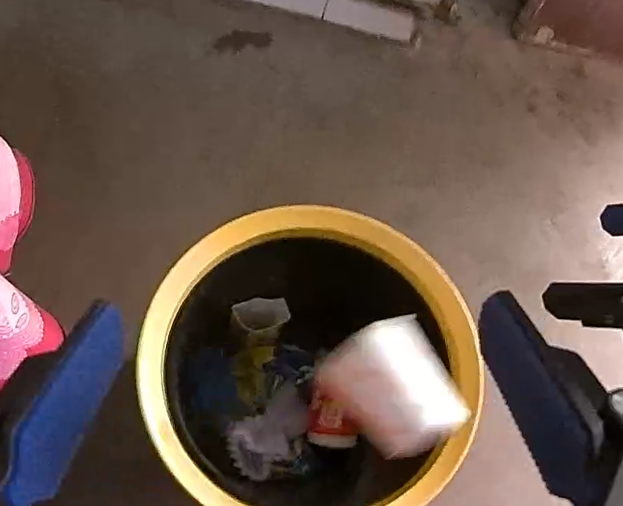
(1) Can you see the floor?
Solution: Yes.
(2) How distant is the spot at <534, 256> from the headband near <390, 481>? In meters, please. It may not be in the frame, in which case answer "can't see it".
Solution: can't see it
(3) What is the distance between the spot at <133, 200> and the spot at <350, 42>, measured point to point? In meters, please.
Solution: 0.53 m.
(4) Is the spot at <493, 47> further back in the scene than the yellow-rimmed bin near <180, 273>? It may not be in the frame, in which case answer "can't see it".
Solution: Yes.
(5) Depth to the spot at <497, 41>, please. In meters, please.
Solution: 1.03 m.
